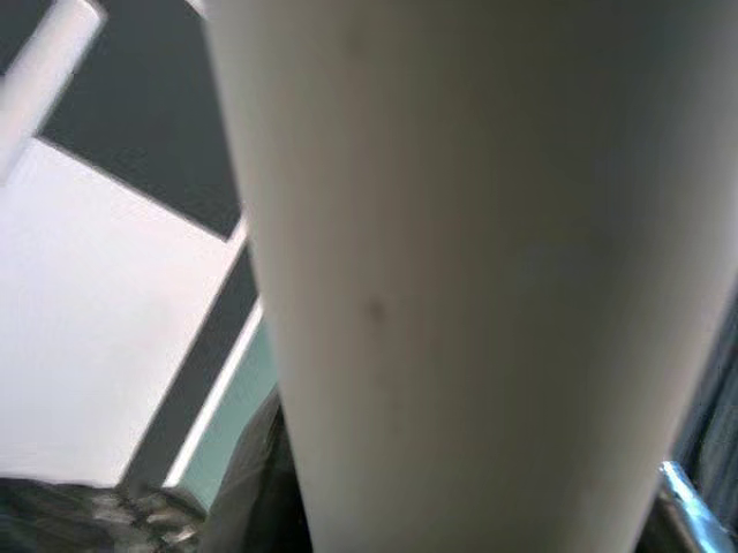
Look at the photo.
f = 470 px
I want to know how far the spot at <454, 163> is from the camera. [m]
about 0.039 meters

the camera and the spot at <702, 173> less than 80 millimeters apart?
yes

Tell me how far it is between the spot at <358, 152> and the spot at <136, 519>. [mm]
about 578 millimeters

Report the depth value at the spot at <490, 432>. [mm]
about 49 millimeters

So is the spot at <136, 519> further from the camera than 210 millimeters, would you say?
yes

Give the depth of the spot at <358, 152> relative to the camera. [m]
about 0.041 meters

